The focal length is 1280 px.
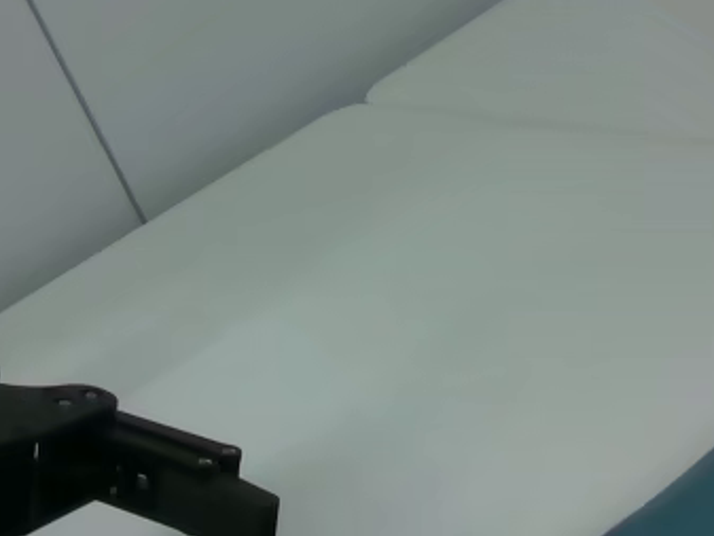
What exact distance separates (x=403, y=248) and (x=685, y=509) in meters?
0.296

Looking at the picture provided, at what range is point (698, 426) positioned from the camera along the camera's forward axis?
46.0 centimetres

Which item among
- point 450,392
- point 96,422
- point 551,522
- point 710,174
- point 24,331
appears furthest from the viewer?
point 24,331

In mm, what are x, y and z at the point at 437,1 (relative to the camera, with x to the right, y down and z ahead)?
(63, -209, 1010)

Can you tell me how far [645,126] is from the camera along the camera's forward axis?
0.696 meters

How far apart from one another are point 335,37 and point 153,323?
327 millimetres

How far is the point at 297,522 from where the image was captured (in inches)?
19.95

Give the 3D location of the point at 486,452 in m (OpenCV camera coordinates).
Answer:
(0.049, 0.070, 0.496)

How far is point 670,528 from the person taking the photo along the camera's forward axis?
0.414m

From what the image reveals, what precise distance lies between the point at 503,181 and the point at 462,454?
24.6cm

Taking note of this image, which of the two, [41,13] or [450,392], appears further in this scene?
[41,13]

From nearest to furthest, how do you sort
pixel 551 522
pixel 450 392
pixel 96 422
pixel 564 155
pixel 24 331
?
pixel 96 422 → pixel 551 522 → pixel 450 392 → pixel 564 155 → pixel 24 331

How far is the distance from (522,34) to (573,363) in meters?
0.435

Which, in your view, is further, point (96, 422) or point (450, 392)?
point (450, 392)

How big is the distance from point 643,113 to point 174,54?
13.98 inches

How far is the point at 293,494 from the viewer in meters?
0.525

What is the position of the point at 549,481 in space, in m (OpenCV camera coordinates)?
(0.068, 0.076, 0.465)

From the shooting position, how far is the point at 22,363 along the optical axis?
0.772 meters

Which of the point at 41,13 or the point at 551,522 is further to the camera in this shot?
the point at 41,13

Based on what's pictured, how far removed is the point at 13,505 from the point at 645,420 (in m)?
0.241

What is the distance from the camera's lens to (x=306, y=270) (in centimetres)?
72.1

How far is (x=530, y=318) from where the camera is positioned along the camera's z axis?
572 millimetres

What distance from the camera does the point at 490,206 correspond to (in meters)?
0.693
